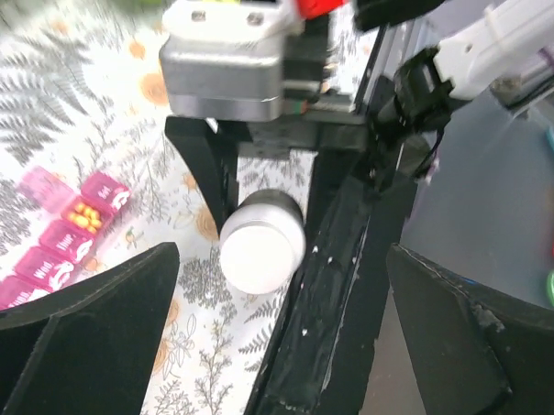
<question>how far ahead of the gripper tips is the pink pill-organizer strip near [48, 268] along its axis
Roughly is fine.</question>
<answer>0.07 m</answer>
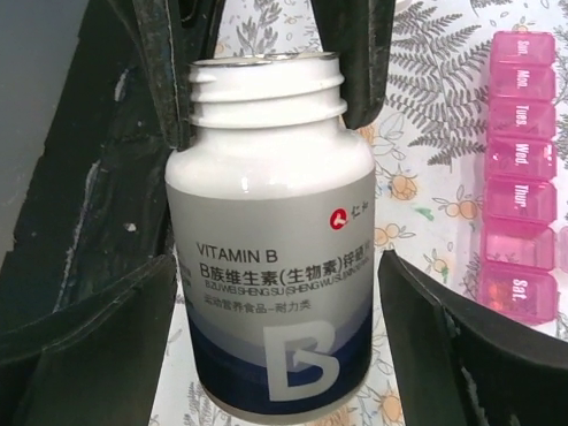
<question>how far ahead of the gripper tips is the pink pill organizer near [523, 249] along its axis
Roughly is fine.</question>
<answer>0.07 m</answer>
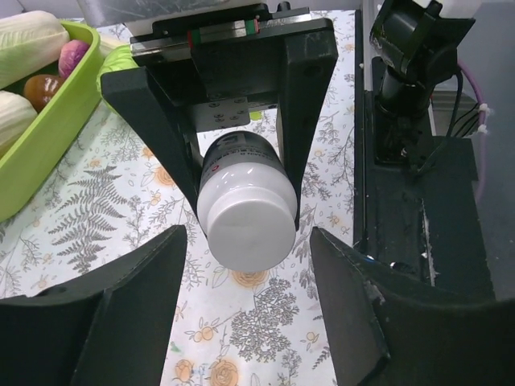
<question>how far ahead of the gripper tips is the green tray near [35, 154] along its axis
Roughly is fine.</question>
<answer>0.21 m</answer>
